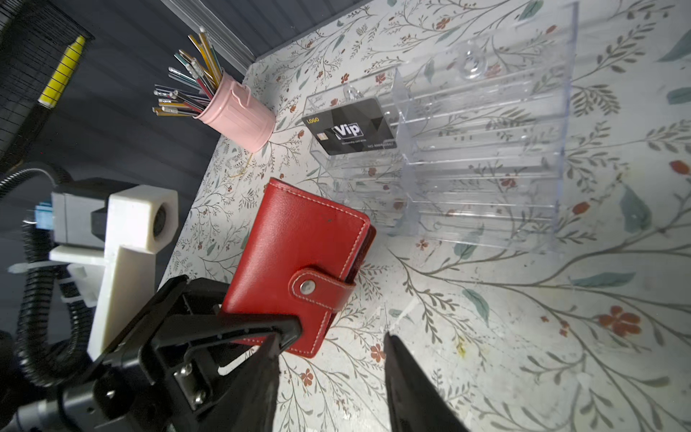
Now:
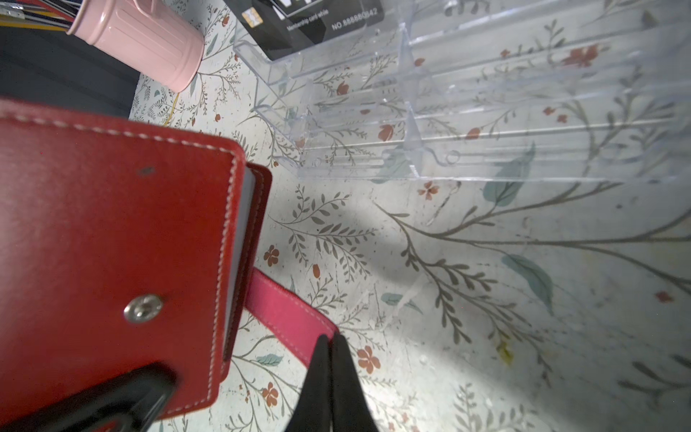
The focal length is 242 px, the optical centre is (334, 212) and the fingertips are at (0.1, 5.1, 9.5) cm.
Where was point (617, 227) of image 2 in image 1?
[523, 277]
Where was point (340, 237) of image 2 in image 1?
[364, 269]
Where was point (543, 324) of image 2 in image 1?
[483, 332]
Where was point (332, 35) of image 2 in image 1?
[367, 149]
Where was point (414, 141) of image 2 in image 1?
[414, 213]
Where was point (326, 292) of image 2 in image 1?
[352, 306]
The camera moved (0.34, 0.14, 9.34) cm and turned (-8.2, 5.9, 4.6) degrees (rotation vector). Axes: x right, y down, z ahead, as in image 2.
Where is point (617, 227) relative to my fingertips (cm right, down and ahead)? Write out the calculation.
Match in image 1: (523, 277)
Lens distortion: small
Without the rotation = (523, 277) rotated by (8.2, -5.9, -4.6) degrees = (485, 225)
Disparity in x = 485 - 617 = -132 px
Pixels from centre = 485 - 334 = 151 px
Depth = (focal length × move right - pixels from centre × move ahead) / disparity = (242 × 0.34 - 151 × 9.34) / (-132) = (82.28 - 1410.34) / (-132) = -1328.06 / (-132) = 10.1 cm
Right of the camera = (x - centre x) × depth / focal length = (617 - 334) × 10.1 / 242 = 11.8 cm
Down from the camera = (y - centre y) × depth / focal length = (227 - 212) × 10.1 / 242 = 0.6 cm
Offset = (right, down, depth) - fingertips = (11.8, 0.6, 10.1) - (0.1, 5.1, 9.5) = (11.7, -4.5, 0.6) cm
If I closed now, would that point be between the fingertips? no
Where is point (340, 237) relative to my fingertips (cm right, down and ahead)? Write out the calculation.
Match in image 1: (364, 269)
Lens distortion: small
Without the rotation = (364, 269) rotated by (8.2, -5.9, -4.6) degrees = (341, 232)
Disparity in y = 232 - 237 = -5 px, too small to triangulate
Depth ≈ 17.1 cm
Right of the camera = (x - centre x) × depth / focal length = (340 - 334) × 17.1 / 242 = 0.4 cm
Down from the camera = (y - centre y) × depth / focal length = (237 - 212) × 17.1 / 242 = 1.8 cm
Offset = (right, down, depth) - fingertips = (0.4, 1.8, 17.1) - (0.1, 5.1, 9.5) = (0.3, -3.3, 7.6) cm
If I closed now, would that point be between the fingertips? no
